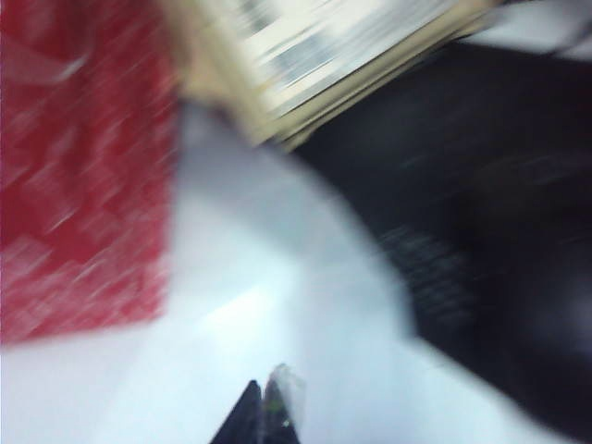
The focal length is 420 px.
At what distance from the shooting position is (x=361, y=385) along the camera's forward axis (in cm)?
19.3

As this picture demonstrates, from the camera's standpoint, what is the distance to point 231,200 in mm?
256

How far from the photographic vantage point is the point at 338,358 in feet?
0.609

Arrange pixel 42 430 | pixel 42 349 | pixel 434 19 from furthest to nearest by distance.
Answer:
pixel 434 19 → pixel 42 349 → pixel 42 430

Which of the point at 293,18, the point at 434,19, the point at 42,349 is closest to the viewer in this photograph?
the point at 42,349

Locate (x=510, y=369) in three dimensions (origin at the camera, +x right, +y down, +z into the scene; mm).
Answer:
(71, 50, 143)

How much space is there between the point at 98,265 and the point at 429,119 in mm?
208

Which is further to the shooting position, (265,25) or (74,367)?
(265,25)

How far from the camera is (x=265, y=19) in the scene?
0.801ft

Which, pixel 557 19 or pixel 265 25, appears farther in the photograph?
pixel 557 19

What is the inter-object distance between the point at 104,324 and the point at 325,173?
146 mm

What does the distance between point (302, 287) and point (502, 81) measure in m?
0.178

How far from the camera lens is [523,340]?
141mm

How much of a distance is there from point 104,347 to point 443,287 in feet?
0.543

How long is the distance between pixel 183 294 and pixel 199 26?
0.146 meters

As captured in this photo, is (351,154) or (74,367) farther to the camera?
(351,154)

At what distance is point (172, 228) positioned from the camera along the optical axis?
0.831 ft

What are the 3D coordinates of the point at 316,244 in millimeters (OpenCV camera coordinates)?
(8, 13, 222)

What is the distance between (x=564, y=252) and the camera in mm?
146

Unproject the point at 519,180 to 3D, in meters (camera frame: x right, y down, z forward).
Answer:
(0.090, -0.016, 0.175)

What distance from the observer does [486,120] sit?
24.2 centimetres

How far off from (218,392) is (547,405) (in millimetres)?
129

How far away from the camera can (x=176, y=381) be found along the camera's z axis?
0.640 feet
